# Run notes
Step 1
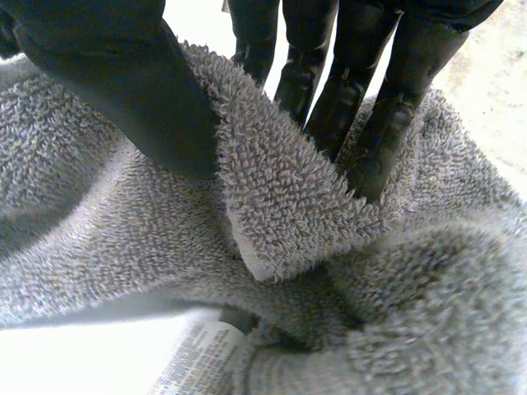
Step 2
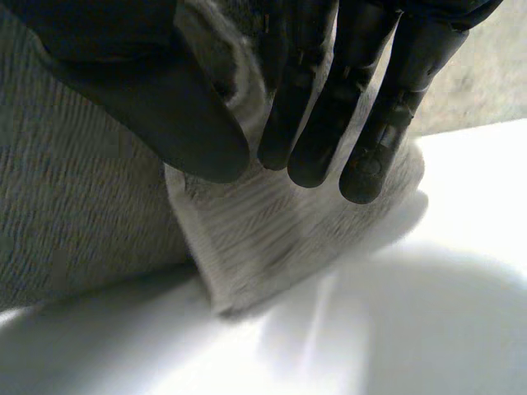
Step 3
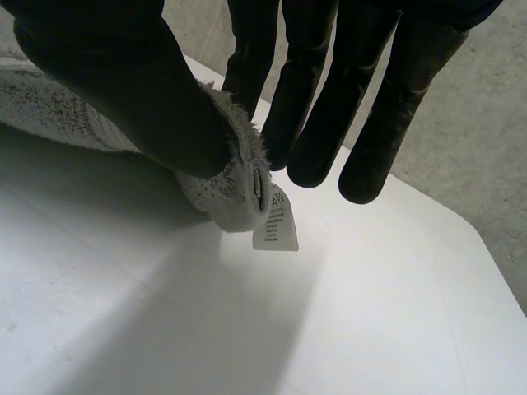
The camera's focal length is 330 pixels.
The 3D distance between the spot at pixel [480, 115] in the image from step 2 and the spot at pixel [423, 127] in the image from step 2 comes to 82 millimetres.
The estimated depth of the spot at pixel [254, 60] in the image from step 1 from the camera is 146 millimetres.
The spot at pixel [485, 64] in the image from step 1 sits 534 millimetres from the camera.
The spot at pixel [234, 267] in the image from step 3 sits 229 millimetres from the camera.
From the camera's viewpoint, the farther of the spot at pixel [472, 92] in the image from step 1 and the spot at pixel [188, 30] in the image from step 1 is the spot at pixel [188, 30] in the image from step 1.
